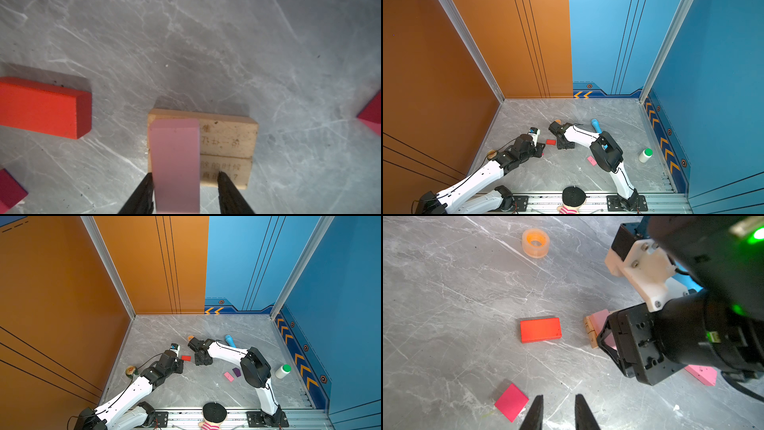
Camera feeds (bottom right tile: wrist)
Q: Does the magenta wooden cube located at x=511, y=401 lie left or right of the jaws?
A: The answer is left.
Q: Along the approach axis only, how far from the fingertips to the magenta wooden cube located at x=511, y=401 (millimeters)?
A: 59 millimeters ahead.
